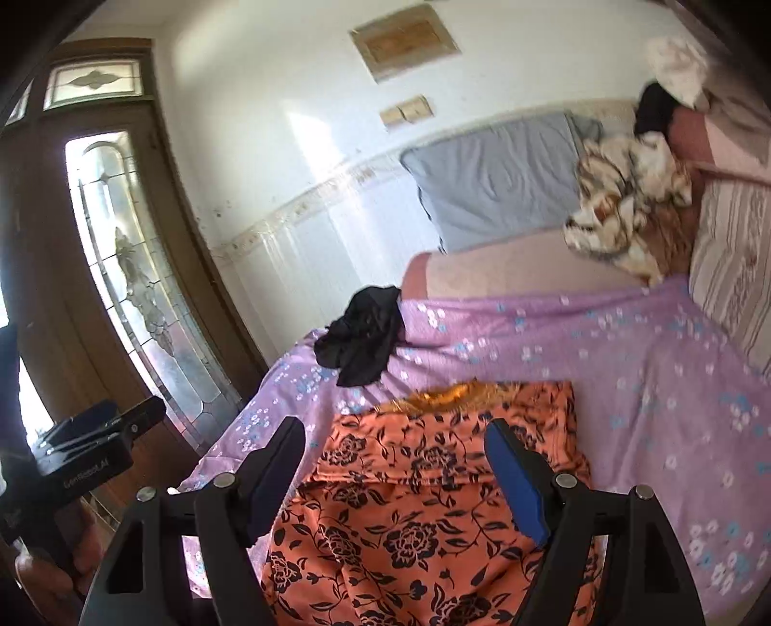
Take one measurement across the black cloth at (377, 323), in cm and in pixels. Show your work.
Physical size ~ 27.9 cm
Opposite edges: (340, 369), (399, 296)
Size in the image = sqrt((399 - 340)**2 + (369 - 296)**2) = 94 px
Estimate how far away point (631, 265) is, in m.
0.54
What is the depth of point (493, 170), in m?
0.72
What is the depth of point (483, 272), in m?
0.74
